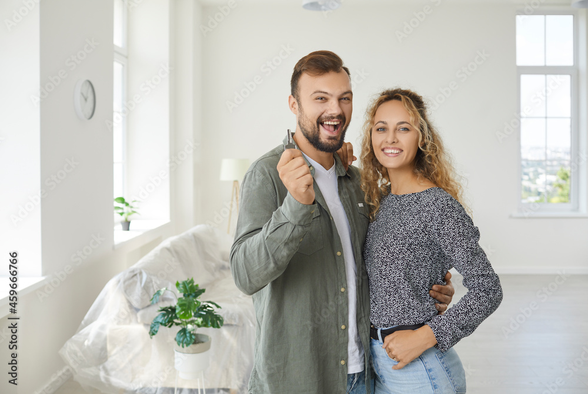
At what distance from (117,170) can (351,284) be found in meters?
4.33

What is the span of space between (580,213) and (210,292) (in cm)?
501

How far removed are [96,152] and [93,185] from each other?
246 millimetres

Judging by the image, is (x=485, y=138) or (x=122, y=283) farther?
(x=485, y=138)

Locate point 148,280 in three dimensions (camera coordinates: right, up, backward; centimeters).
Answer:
(-87, -49, -279)

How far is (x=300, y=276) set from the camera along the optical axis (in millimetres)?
1240

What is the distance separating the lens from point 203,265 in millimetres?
3975

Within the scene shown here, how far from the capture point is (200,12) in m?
6.00

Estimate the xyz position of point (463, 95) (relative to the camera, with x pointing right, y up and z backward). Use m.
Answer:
(2.20, 1.32, -6.09)

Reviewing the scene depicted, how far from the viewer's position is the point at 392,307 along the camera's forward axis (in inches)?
49.2

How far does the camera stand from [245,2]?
5.95 metres

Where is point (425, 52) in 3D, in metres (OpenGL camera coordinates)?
(1.70, 1.88, -6.07)

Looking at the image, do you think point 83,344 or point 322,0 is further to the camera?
point 322,0

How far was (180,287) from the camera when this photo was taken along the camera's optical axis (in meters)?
2.32

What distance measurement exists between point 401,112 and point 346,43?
5.06 m

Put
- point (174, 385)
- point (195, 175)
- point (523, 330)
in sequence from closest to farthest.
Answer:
1. point (174, 385)
2. point (523, 330)
3. point (195, 175)

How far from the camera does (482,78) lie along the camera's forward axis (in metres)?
6.07

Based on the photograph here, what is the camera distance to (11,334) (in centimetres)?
243

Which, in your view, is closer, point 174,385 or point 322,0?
point 174,385

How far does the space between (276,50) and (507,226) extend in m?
3.77

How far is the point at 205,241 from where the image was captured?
4.26 metres

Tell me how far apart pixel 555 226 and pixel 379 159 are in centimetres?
567

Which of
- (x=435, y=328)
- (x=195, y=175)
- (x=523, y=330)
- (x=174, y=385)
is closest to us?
(x=435, y=328)
